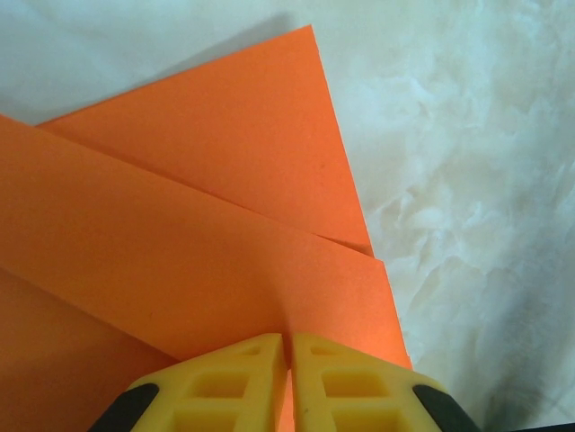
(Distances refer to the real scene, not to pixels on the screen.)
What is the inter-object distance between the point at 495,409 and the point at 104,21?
0.698 ft

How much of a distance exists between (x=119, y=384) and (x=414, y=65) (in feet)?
0.373

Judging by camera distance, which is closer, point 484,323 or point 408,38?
point 408,38

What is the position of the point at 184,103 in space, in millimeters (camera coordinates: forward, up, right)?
(72, 23, -20)

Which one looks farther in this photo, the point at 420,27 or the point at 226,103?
the point at 420,27

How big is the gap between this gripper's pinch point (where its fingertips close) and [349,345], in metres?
0.023

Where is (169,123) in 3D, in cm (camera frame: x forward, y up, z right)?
(7.1, 1.9, -2.3)

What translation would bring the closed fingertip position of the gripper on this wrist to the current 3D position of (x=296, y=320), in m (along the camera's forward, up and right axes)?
(0.001, 0.007, 0.003)

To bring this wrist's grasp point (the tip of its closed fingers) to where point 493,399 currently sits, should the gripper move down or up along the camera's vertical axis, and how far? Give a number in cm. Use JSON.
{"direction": "down", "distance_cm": 5.1}

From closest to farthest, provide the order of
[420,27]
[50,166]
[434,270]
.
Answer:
[50,166] → [420,27] → [434,270]

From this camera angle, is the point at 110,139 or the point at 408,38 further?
the point at 408,38

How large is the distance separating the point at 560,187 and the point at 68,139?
0.202 meters

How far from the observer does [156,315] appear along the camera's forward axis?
0.247ft

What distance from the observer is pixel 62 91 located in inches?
2.42

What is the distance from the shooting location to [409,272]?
0.387 ft

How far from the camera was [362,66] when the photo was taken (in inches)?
3.73

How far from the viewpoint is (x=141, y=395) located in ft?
0.197

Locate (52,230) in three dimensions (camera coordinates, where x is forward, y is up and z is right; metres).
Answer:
(0.063, -0.002, -0.041)

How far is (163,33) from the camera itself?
6.8 cm

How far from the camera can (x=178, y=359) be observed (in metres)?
0.080

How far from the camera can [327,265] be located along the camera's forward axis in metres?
0.098

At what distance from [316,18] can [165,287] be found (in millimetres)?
72

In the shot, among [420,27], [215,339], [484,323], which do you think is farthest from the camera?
[484,323]

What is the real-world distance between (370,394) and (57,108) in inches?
3.04

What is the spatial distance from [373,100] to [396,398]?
0.075m

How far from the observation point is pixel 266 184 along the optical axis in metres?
0.085

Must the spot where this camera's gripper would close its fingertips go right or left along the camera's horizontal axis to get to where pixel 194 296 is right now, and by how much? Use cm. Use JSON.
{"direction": "left", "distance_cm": 2.0}
